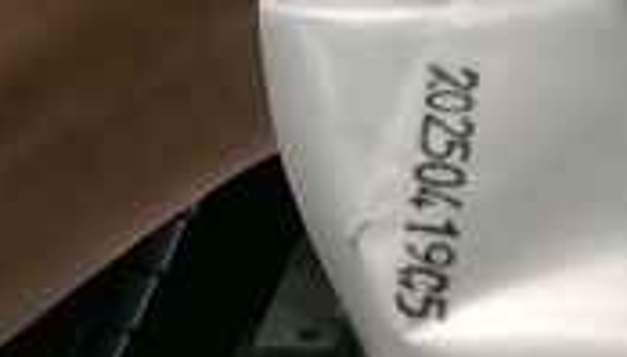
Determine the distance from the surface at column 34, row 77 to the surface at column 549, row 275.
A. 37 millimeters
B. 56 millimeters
B
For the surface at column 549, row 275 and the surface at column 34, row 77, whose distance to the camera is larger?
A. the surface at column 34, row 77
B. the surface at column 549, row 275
A
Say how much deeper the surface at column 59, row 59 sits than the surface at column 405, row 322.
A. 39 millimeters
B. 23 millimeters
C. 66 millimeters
B
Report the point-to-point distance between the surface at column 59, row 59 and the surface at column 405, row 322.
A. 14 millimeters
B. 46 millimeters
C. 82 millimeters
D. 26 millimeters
B
